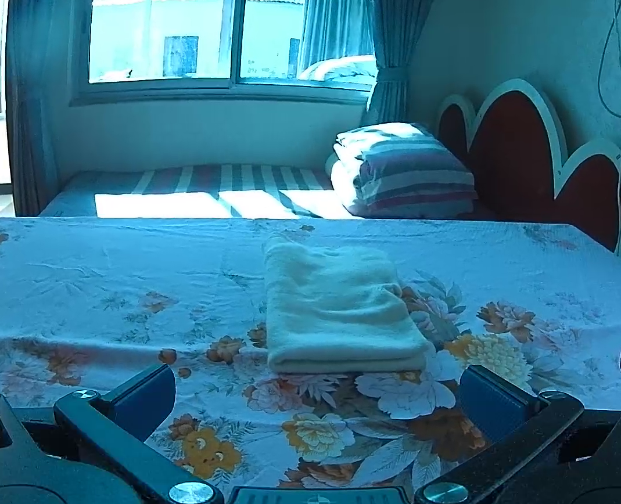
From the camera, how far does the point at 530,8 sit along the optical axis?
58.12 inches

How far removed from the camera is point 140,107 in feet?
6.647

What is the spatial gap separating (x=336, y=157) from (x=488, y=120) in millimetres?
761

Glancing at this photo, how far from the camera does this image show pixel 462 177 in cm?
167.6

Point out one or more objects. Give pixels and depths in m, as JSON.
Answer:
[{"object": "cream garment", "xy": [340, 307], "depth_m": 0.566}, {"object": "flowered tablecloth", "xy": [29, 292], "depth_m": 0.551}, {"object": "red headboard", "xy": [528, 153], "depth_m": 1.554}, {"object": "striped sheet", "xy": [203, 188], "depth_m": 1.938}]

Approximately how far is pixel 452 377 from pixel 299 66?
217.3 centimetres

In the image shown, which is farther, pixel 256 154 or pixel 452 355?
pixel 256 154

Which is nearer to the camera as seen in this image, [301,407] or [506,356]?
[301,407]

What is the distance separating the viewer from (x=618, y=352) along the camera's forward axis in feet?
1.707

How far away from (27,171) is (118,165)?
0.509m

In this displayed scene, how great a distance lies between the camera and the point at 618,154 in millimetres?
1094

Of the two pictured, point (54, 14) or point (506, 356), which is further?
point (54, 14)

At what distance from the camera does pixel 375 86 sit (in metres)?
2.153

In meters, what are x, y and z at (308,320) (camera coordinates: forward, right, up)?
(0.538, -0.003, -0.085)

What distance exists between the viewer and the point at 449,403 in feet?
1.479

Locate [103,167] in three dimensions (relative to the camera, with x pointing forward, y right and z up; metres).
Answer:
(2.085, -1.094, 0.450)

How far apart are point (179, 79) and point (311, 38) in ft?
2.517

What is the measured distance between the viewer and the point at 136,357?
1.530 ft
